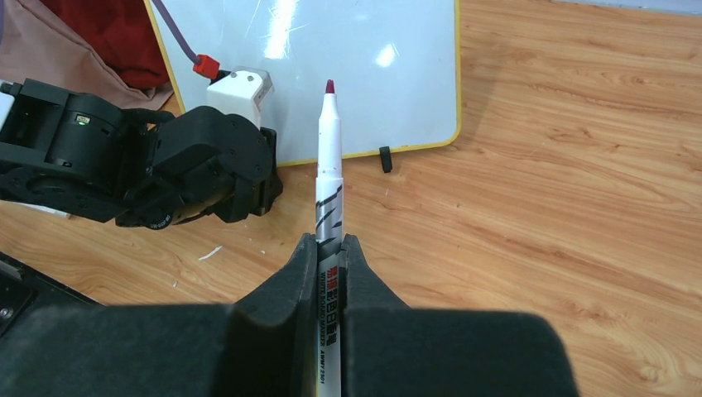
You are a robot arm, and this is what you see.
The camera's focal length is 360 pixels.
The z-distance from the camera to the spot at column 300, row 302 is 7.9 cm.
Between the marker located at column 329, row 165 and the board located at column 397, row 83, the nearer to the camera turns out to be the marker.
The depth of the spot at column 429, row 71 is 42.8 cm.
